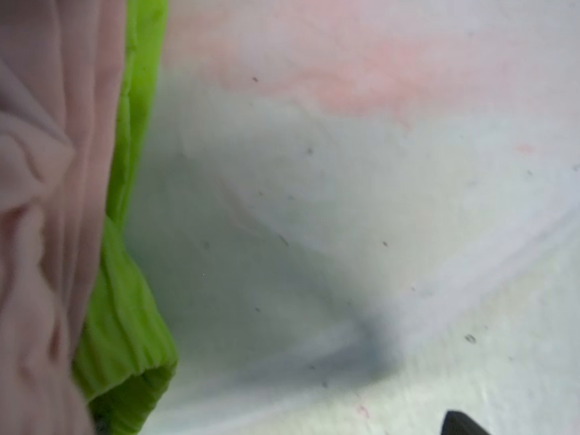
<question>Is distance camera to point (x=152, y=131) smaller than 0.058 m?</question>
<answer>No.</answer>
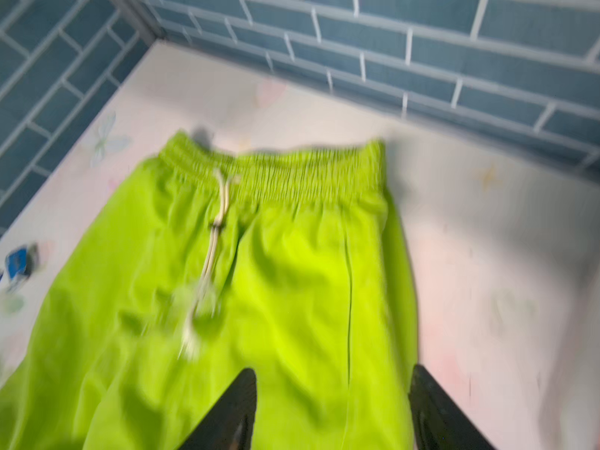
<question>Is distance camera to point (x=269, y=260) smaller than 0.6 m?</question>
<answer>Yes.</answer>
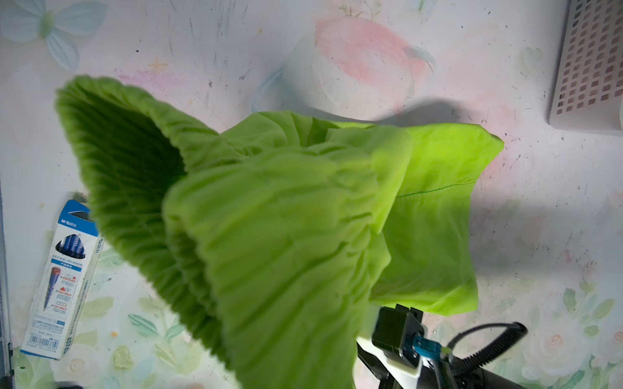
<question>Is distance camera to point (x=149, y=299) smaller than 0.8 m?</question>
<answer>Yes.</answer>
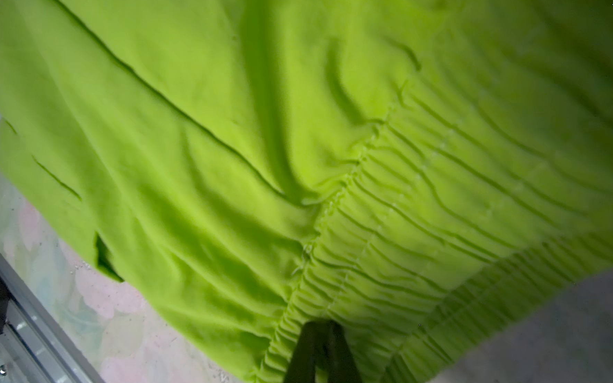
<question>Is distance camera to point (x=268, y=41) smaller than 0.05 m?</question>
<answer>No.</answer>
